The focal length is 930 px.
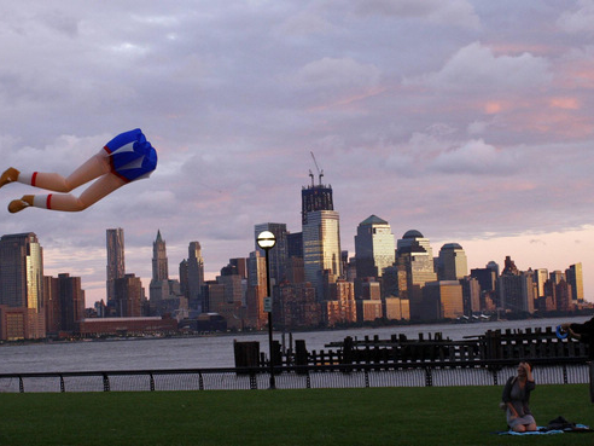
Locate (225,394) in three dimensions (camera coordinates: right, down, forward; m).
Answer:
(-2.05, 4.90, 26.52)

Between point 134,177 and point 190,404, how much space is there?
42.1 ft

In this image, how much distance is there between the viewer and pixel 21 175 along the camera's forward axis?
11576mm

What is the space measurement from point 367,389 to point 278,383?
26.8m

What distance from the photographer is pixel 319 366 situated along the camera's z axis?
30.3 metres

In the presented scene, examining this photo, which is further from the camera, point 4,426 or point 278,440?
point 4,426

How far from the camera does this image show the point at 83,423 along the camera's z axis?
19.4 metres

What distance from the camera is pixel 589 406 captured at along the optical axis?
1908 cm

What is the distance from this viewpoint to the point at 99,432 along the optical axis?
17.6m

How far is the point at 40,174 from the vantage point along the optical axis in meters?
11.6

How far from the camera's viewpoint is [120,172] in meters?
11.8

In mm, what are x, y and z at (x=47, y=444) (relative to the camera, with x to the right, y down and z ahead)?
(-4234, 3754, 15846)

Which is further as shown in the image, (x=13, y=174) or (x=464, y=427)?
(x=464, y=427)

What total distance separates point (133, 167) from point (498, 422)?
28.5ft

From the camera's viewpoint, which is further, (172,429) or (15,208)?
(172,429)

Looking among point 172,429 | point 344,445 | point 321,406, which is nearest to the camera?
point 344,445

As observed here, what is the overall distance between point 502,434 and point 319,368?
14183mm

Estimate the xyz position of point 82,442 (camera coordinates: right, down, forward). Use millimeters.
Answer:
(-3641, 3735, 15840)

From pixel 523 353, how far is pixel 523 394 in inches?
1631

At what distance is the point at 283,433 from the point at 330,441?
1.66m

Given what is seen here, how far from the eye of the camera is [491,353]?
52379 millimetres

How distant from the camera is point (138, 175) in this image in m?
11.9

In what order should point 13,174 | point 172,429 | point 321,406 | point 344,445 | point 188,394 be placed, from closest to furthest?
point 13,174 → point 344,445 → point 172,429 → point 321,406 → point 188,394
